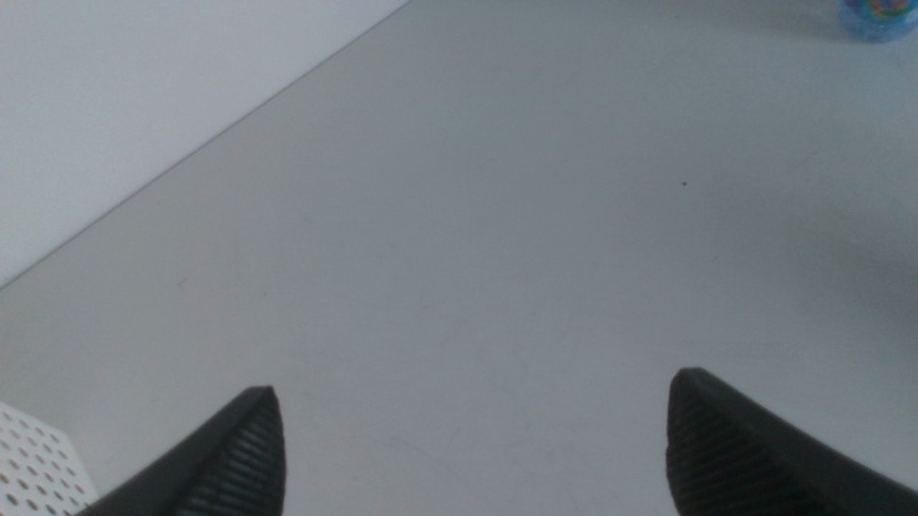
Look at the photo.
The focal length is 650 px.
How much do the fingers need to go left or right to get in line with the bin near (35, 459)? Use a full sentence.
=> To be in line with the bin near (35, 459), the fingertips should slide 284 mm to the left.
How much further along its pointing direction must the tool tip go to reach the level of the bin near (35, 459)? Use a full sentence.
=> Depth-wise, along the approach, the bin near (35, 459) lies in front of the fingers by 254 mm.
